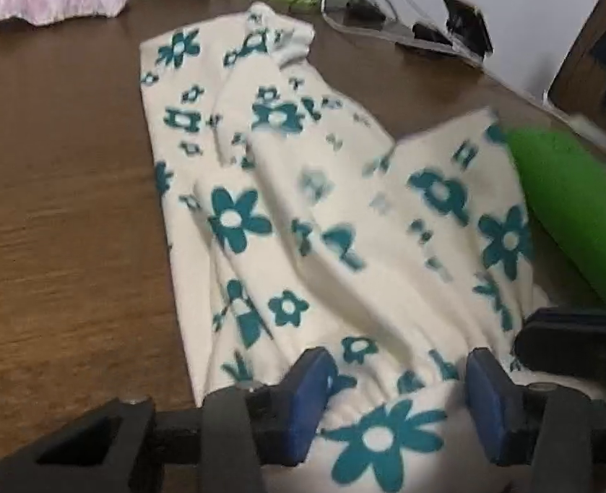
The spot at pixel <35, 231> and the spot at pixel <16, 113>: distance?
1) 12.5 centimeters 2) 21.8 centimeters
1
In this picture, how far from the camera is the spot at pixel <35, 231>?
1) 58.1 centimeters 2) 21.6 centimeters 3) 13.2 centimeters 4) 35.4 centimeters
2
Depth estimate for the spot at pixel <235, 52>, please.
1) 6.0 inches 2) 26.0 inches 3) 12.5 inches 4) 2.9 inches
3
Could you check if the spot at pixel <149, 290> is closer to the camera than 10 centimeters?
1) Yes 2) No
2
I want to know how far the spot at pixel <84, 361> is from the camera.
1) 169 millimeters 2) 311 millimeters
1
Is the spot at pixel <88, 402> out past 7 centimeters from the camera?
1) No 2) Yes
2
